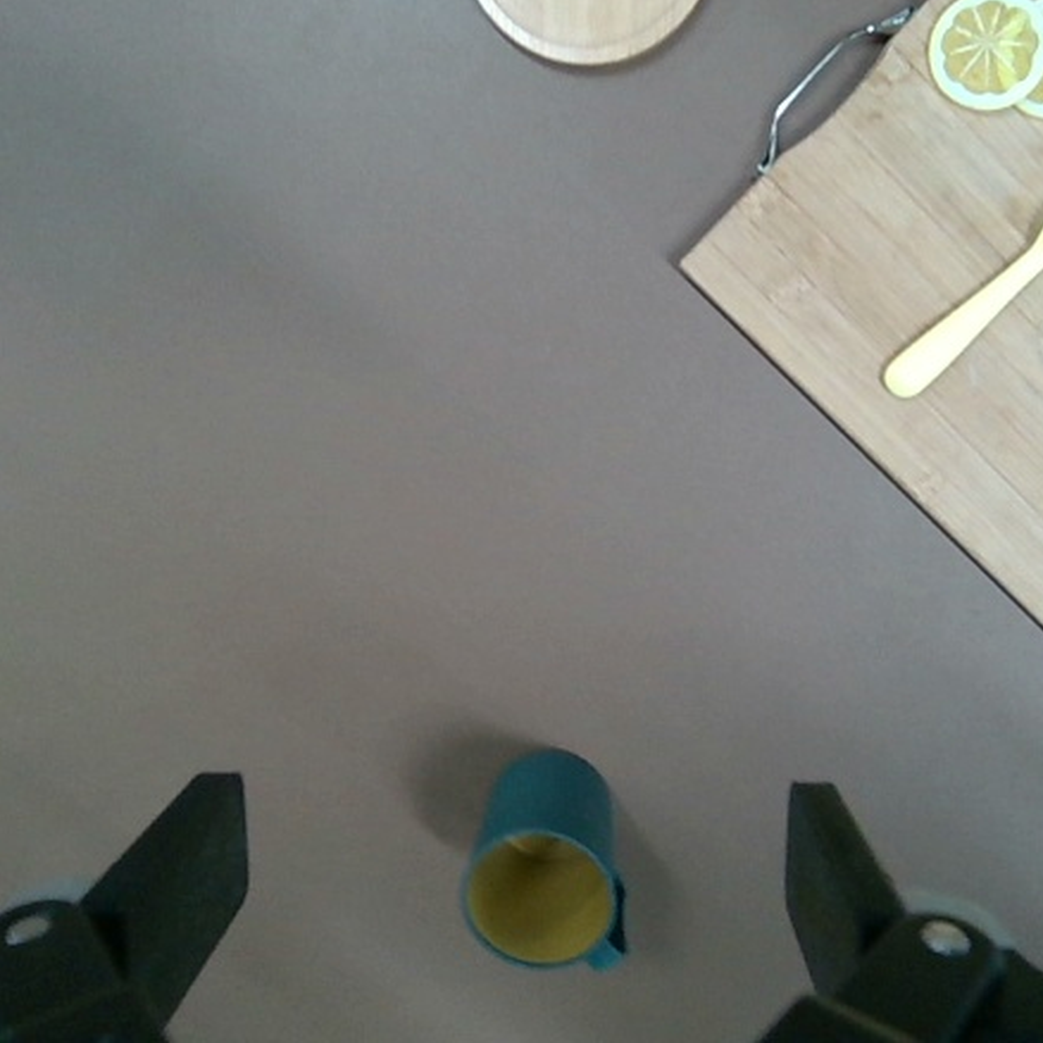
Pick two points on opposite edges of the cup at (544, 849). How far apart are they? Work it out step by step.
Actual span ≈ 11.9 cm
Endpoints: (544, 748), (544, 967)
Span in pixels = 967 - 748 = 219 px
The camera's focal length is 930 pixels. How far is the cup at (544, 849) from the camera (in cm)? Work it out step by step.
Distance = focal length · actual span / span in pixels = 930 · 11.9 / 219 = 50.5 cm
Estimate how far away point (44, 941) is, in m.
0.10
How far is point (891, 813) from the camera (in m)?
0.57
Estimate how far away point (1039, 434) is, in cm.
50.6
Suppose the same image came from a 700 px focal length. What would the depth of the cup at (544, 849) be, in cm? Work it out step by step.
Distance = focal length · actual span / span in pixels = 700 · 11.9 / 219 = 38.0 cm
